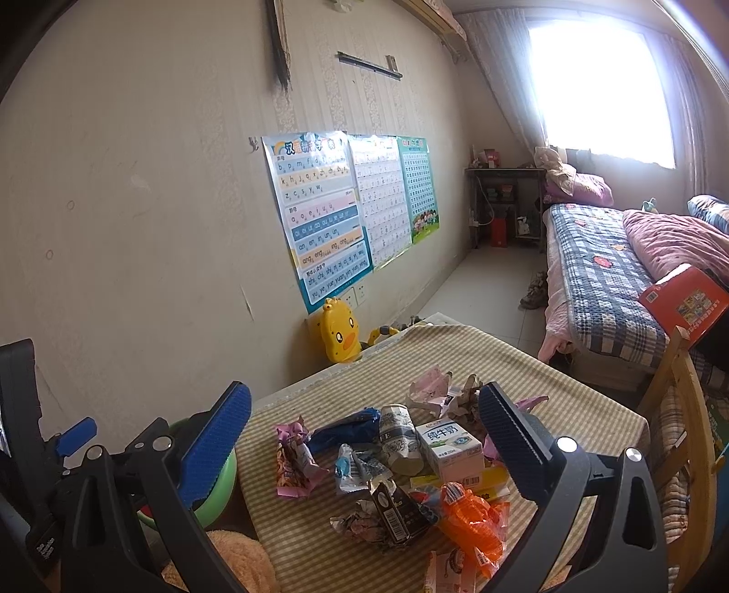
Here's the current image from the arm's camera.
Prompt: From the spot at pixel (239, 304), how far is the spot at pixel (536, 241) (centimeters)?
Response: 242.1

Prompt: distance camera the spot at pixel (491, 185)
In centimeters, please.
Response: 223.4

Prompt: Find the distance between the spot at pixel (440, 163) and the camera. In centimeters, please.
Response: 166.1

